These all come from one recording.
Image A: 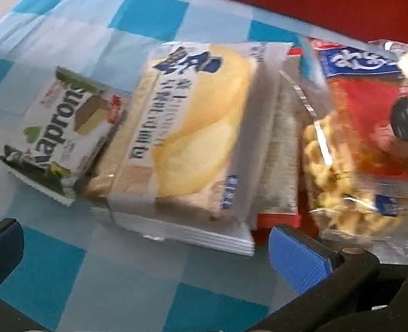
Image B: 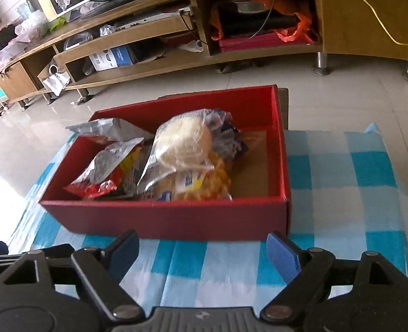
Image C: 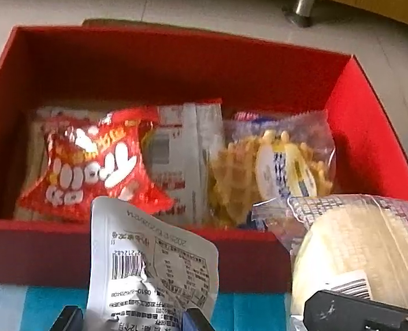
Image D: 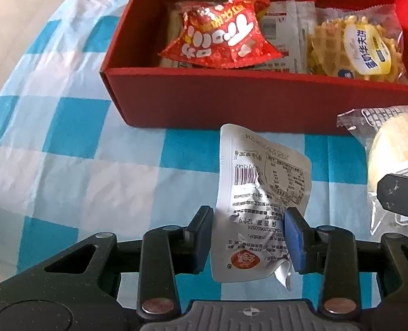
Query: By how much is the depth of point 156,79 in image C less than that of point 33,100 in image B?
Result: 122.2 centimetres.
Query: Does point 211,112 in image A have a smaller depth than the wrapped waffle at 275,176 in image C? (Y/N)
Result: Y.
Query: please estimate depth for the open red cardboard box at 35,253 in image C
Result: Approx. 20.9 centimetres.
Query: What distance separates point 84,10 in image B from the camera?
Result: Approx. 112.6 centimetres.
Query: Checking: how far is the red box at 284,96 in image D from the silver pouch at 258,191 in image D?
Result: Approx. 7.6 centimetres.
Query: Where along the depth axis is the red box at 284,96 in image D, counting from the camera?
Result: Approx. 19.1 centimetres.
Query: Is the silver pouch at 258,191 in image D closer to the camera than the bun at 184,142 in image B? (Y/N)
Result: Y.
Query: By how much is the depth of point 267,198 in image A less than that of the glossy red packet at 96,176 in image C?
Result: 3.9 centimetres.
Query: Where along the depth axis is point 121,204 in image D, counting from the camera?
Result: Approx. 22.3 centimetres.
